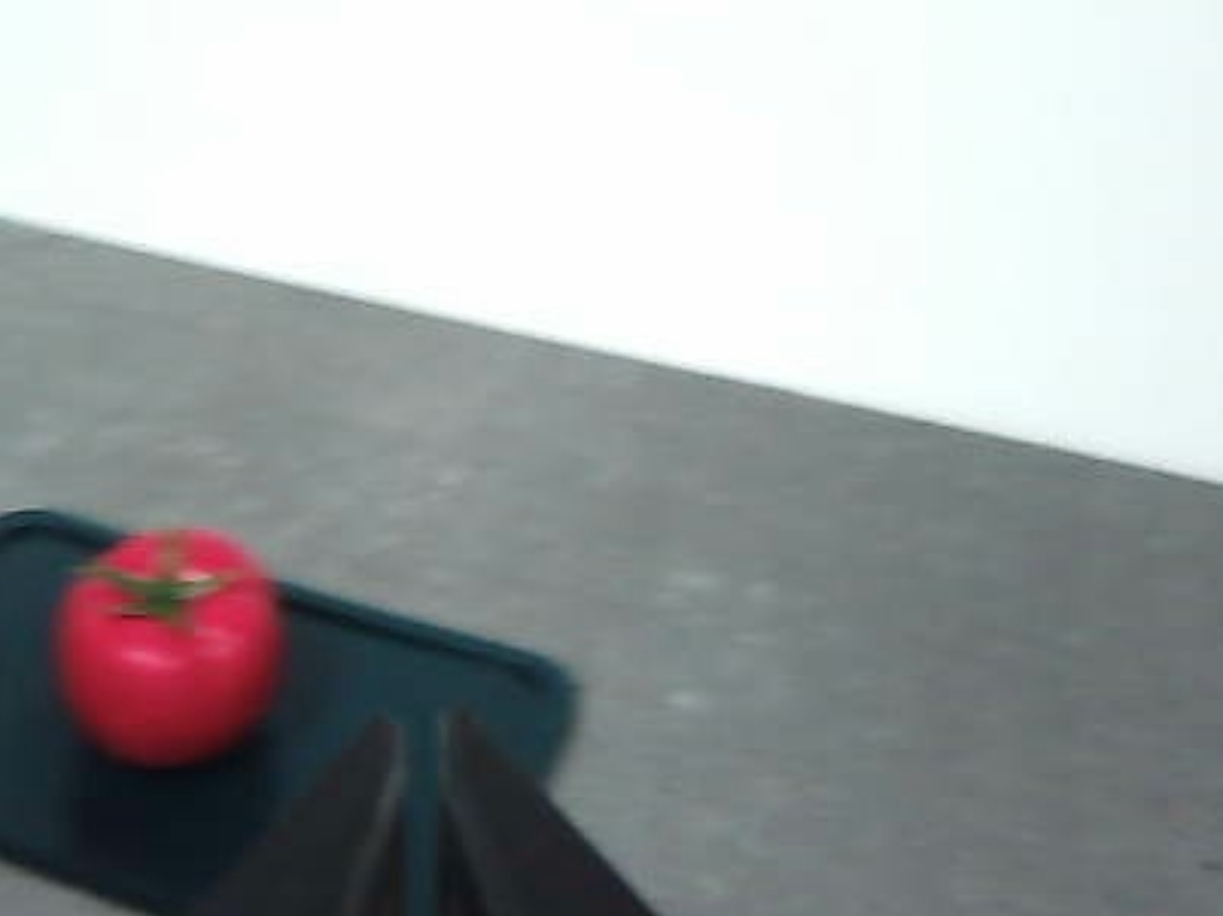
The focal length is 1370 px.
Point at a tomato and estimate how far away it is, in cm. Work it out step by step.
Pixel: (168, 622)
Endpoints: (167, 531), (167, 765)
Span in the image = 765 - 531 = 234 px
Real span ≈ 7.9 cm
Depth = focal length × real span / span in the image = 1370 × 7.9 / 234 = 46.3 cm
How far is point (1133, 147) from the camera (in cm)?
63.9
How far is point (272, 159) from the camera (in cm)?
80.4
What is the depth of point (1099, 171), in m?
0.649
